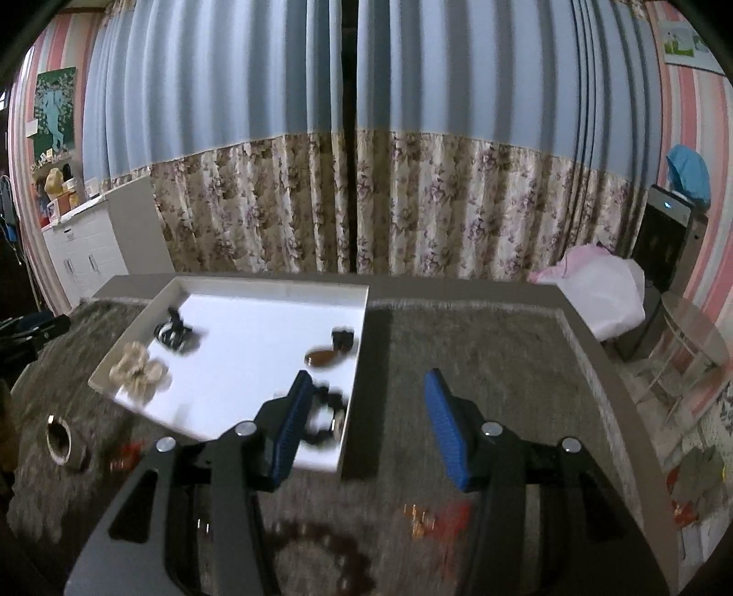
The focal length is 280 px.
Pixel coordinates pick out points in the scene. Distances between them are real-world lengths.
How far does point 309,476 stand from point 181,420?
152mm

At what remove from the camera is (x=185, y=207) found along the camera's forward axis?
1385 millimetres

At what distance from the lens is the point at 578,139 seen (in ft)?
3.287

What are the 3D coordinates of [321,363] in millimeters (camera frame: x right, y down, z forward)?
(-50, 67, 301)

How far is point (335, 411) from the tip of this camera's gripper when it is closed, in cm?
13.3

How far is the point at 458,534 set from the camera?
15.6 cm

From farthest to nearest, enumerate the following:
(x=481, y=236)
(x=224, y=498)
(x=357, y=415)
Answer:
(x=481, y=236)
(x=357, y=415)
(x=224, y=498)

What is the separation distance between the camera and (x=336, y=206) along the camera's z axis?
1.385 m

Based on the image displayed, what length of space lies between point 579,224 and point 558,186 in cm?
27.4

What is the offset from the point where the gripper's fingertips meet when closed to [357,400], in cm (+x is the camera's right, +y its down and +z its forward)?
(-1.2, 6.2, 14.2)

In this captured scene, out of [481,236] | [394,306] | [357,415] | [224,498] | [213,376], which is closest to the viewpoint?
[224,498]

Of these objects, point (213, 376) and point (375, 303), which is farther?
point (375, 303)

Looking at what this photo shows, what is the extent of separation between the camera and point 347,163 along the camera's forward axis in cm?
128.7

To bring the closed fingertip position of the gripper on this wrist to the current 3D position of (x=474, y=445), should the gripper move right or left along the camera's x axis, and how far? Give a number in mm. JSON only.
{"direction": "right", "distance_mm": 28}

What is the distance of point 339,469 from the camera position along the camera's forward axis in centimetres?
19.3

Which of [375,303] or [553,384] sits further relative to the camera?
[375,303]

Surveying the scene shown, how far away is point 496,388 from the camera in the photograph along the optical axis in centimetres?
27.7

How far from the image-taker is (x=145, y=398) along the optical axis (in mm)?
243

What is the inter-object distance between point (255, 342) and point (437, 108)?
1298 mm

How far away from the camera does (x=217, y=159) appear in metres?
1.267

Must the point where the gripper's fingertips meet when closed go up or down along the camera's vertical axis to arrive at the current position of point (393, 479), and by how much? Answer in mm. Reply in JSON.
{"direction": "down", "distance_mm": 112}

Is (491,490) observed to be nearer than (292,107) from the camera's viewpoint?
Yes

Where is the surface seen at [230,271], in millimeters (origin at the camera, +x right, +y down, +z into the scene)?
(-899, -201, 1688)

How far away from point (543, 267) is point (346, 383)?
1625 mm

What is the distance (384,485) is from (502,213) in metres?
1.537

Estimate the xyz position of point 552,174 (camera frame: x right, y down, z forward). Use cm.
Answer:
(101.2, -69.9, 119.2)

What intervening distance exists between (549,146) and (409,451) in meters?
1.597
